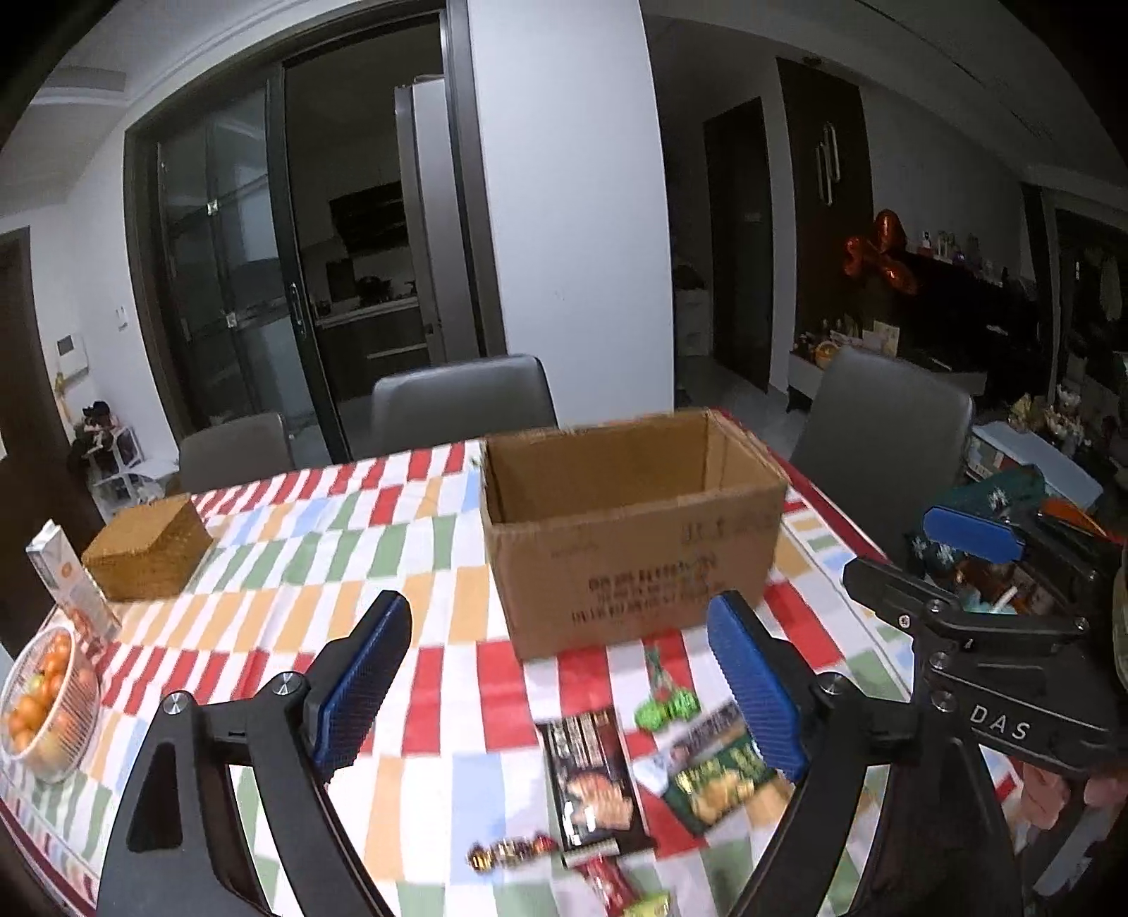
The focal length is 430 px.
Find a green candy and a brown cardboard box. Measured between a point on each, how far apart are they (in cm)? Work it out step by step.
Green candy: at (652, 717), depth ~ 27.9 cm
Brown cardboard box: at (617, 530), depth ~ 29.0 cm
Offset across the image ~ 14.4 cm
Depth offset = 29.0 - 27.9 = 1.1 cm
Distance = sqrt(offset across the image**2 + depth offset**2) = sqrt(14.4**2 + 1.1**2) = 14.4 cm
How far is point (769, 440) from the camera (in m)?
2.167
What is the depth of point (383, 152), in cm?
244.2
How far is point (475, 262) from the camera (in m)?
1.260
